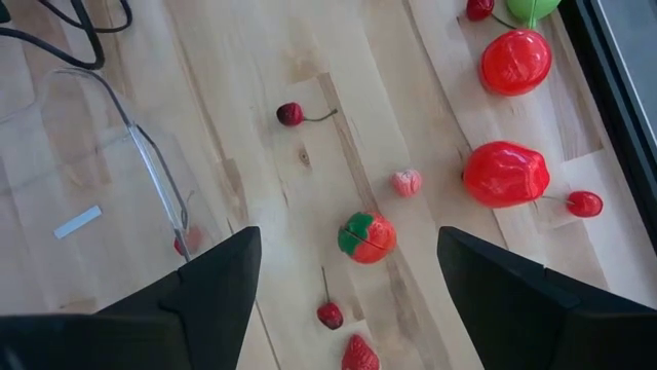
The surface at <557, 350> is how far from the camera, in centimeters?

6.1 centimeters

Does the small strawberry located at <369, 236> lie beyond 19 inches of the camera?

no

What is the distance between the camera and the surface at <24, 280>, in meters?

0.295 meters

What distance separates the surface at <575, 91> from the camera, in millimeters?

315 millimeters

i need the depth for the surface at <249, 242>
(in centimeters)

9.2 centimeters

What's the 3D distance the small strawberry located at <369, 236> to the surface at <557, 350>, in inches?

7.9 inches

